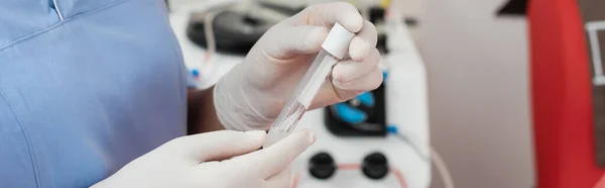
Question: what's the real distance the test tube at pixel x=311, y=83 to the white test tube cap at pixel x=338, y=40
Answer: Best guess: 5.9 cm.

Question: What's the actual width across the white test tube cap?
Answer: That'd be about 1.9 cm.

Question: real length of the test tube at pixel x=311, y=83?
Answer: close to 12.1 cm

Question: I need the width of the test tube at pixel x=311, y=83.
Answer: I'd say 1.7 cm.

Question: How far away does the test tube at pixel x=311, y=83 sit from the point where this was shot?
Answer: Around 69.6 cm.

